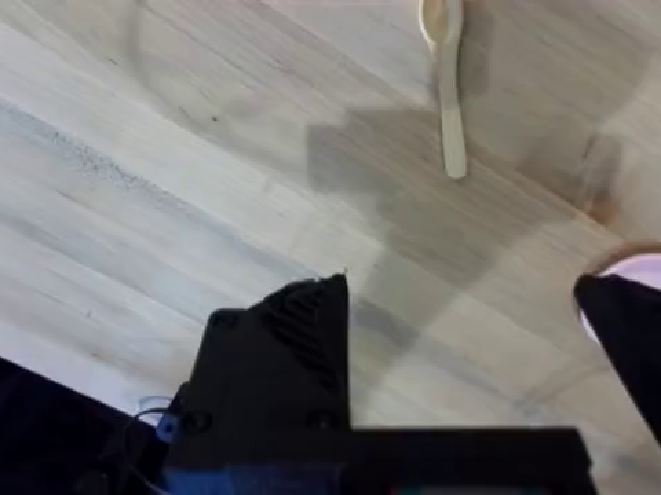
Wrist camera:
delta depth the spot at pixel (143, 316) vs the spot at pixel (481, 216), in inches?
2.7
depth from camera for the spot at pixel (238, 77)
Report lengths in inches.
12.0
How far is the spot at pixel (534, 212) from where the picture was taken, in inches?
12.7
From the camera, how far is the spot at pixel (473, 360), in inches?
15.1
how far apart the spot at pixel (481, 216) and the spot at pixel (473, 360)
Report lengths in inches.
4.8
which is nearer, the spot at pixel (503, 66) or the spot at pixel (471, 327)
spot at pixel (503, 66)
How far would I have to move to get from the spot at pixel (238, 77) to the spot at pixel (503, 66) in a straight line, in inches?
6.1
